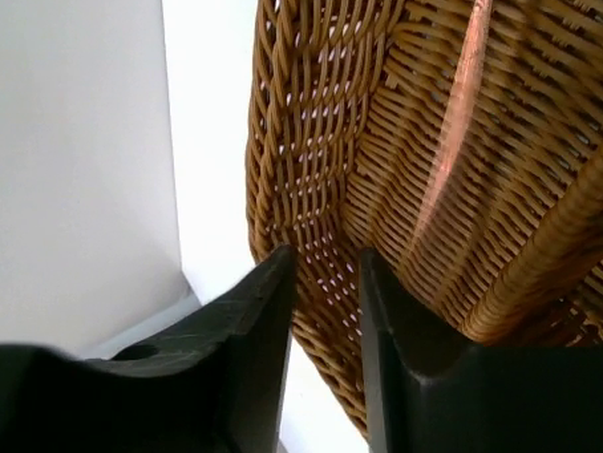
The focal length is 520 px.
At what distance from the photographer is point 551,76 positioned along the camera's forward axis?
154 mm

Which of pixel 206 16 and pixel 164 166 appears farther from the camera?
pixel 164 166

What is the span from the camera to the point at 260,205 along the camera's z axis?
0.830ft

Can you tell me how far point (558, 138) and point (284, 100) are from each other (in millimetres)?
105

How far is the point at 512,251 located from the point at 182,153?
0.416 metres

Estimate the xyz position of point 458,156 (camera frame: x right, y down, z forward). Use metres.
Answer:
(0.062, -0.028, 0.198)

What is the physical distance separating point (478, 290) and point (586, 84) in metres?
0.104

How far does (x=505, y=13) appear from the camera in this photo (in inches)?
6.17

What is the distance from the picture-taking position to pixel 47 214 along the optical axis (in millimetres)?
548

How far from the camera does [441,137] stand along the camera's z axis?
0.201m

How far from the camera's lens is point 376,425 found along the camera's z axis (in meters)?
0.087

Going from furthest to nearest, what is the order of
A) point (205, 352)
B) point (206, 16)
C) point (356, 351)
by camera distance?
point (206, 16) > point (356, 351) > point (205, 352)

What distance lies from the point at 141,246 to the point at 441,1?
557mm

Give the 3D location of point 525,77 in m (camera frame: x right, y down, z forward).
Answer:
(0.072, -0.048, 0.160)

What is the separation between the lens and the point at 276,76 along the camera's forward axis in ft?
0.651

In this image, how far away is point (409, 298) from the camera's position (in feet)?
0.341

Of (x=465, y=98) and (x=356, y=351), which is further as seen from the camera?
(x=356, y=351)

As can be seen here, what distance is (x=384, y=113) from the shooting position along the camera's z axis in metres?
0.225

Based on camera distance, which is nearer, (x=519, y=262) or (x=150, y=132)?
(x=519, y=262)

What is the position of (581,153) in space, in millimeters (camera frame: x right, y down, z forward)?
(88, -23, 155)

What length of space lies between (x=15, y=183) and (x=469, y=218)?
1.455 feet

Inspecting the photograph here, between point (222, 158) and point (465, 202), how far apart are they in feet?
0.925

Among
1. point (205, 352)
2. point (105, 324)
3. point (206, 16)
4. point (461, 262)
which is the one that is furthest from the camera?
point (105, 324)
